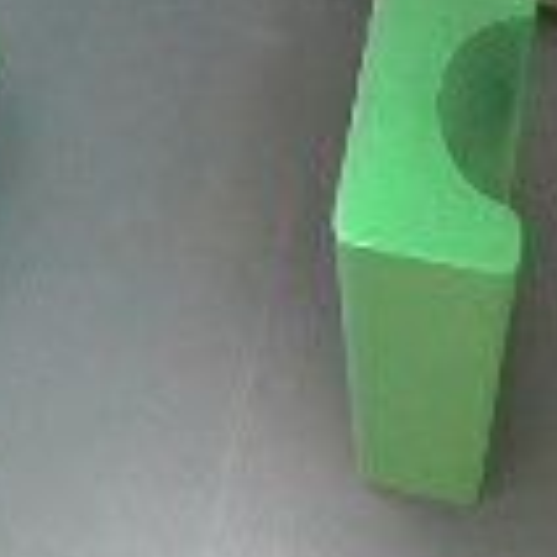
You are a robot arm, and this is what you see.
Which is farther away in this picture, the surface at 459,501 or the surface at 412,139?

The surface at 459,501.

Which is farther away in this picture, the surface at 380,475 or the surface at 70,312?

The surface at 70,312.

Distance of the surface at 39,522 from camera < 7 inches?

No.

How far back from the lens is the surface at 296,386?

10.0 inches.

Give the depth of the surface at 265,333 relative to the camera.

10.3 inches.

Now find how far the surface at 380,475 is from the surface at 412,139.

3.7 inches.

